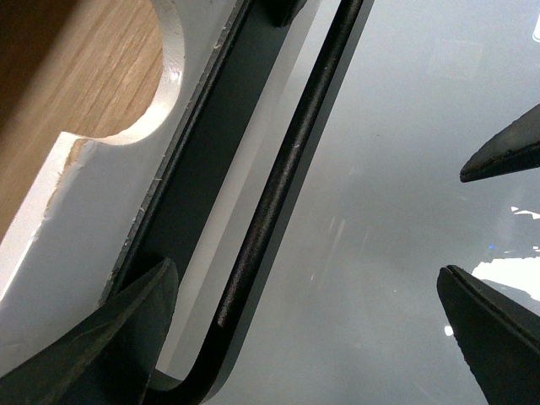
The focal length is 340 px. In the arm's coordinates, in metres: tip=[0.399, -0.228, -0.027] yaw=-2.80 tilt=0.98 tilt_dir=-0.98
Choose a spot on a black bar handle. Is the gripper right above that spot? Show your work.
Black bar handle: at (278, 193)
Going straight down, the gripper lands at: (352, 322)
Error right in the picture ≈ 0.000 m
Error up in the picture ≈ 0.019 m
Picture right, in the arm's axes = (cos(yaw), sin(yaw)) = (cos(-2.80), sin(-2.80)) = (-0.942, -0.335)
Picture up, in the arm's axes = (-sin(yaw), cos(yaw)) = (0.335, -0.942)
Move = error right · picture right + error up · picture up = 0.000 · (-0.942, -0.335) + 0.019 · (0.335, -0.942) = (0.006, -0.018) m
New position = tip + move = (0.399, -0.228) + (0.006, -0.018) = (0.405, -0.246) m
Length of the move = √(0.006² + (-0.018)²) = 0.019 m
Lined up (within 0.02 m)? 0.019 < 0.02, so yes
